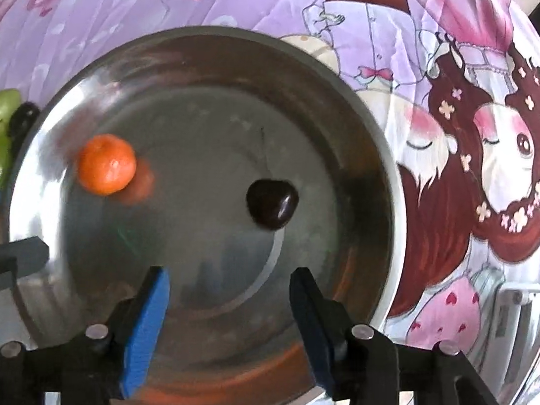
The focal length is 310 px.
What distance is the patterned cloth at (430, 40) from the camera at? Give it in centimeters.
18.6
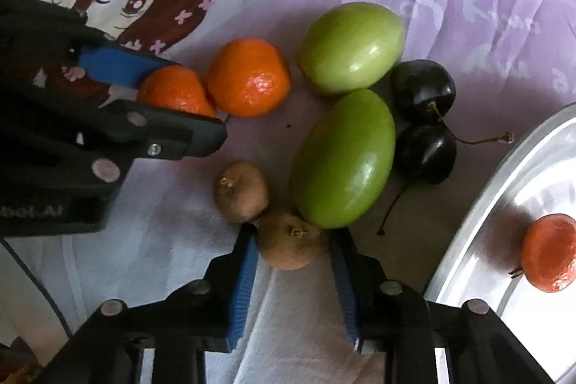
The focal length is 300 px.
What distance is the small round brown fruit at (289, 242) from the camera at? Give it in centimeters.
10.7
